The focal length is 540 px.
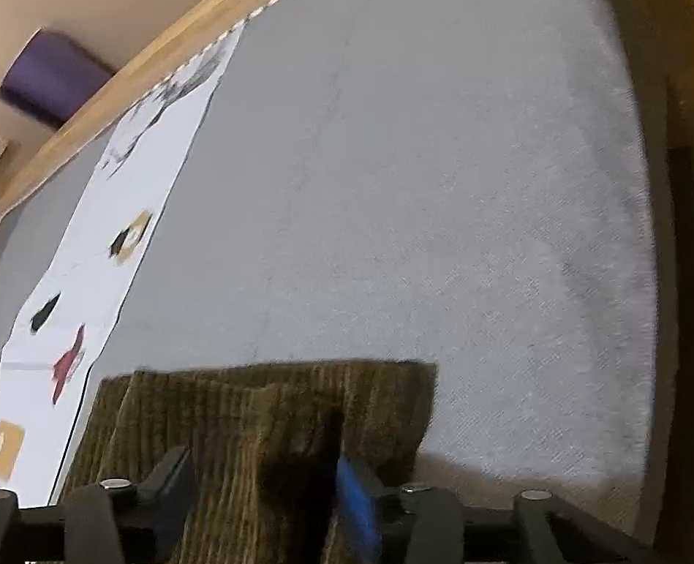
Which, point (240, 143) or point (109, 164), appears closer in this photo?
point (240, 143)

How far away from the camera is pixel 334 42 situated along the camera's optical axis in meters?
0.398

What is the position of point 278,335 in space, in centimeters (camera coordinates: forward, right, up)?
(26.7, -3.3, -2.6)

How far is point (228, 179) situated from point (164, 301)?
4.06 inches

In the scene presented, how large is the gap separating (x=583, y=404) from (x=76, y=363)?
16.34 inches

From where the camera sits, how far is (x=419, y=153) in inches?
10.45

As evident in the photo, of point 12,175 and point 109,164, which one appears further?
point 12,175

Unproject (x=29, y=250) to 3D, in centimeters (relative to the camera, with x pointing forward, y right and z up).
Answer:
(81.4, -53.0, 6.3)

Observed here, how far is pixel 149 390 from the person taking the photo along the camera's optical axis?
23.2 centimetres

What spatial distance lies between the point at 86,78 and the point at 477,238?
130.8cm

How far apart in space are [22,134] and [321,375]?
1511 millimetres

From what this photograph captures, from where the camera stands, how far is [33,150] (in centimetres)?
136.4

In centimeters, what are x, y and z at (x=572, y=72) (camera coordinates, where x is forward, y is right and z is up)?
(22.7, 10.7, 9.8)

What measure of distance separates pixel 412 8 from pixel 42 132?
1.377 meters

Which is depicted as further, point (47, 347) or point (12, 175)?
point (12, 175)

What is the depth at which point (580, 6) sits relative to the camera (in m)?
0.245

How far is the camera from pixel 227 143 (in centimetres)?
43.3

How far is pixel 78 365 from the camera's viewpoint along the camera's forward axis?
429mm

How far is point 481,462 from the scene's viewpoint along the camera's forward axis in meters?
0.166

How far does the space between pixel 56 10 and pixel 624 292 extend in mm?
1413

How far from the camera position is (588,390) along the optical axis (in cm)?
15.9

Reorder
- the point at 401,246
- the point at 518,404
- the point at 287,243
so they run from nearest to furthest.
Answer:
the point at 518,404 → the point at 401,246 → the point at 287,243

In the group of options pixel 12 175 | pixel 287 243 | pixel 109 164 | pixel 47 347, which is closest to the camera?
pixel 287 243
